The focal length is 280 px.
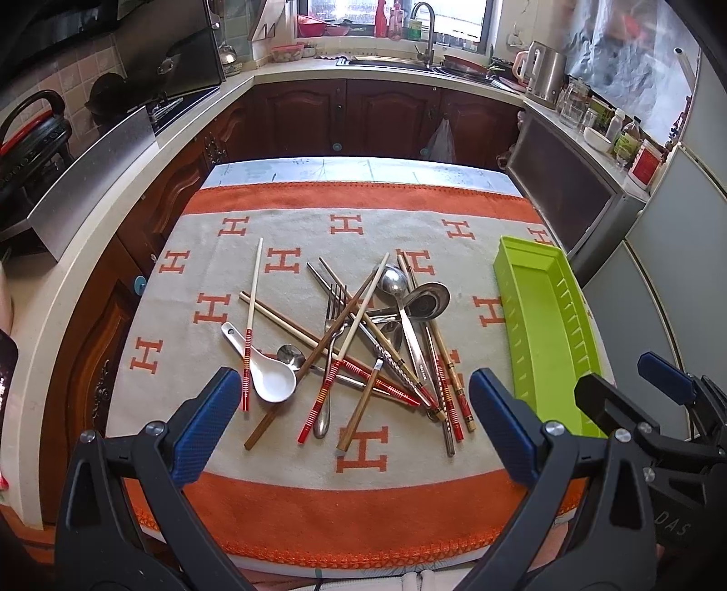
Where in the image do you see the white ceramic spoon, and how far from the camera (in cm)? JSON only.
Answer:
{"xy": [268, 380], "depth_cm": 25.8}

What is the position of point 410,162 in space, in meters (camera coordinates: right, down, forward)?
(0.115, -0.256, 0.539)

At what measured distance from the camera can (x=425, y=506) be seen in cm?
19.3

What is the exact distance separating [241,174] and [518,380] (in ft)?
1.888

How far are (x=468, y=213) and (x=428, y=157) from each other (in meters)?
0.749

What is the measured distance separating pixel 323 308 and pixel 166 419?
22.5 centimetres

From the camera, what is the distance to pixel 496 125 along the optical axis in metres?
0.933

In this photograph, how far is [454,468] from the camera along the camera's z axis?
0.707ft

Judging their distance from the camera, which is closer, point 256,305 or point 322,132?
point 256,305

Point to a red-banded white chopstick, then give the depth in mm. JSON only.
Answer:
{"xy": [249, 324], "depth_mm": 291}

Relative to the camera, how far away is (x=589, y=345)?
0.253 metres

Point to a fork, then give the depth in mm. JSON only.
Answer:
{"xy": [334, 304], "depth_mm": 319}

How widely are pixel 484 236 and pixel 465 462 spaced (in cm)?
33.0

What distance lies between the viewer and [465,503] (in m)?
0.191

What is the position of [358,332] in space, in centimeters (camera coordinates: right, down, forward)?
(0.3, 5.1, 30.4)

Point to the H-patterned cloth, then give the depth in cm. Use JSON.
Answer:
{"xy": [359, 496], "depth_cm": 20.0}

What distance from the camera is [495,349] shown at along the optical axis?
293mm

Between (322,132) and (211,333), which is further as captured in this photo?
(322,132)

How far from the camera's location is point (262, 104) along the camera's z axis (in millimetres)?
869

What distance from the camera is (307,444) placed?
22.9 cm

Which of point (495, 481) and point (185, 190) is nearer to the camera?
point (495, 481)
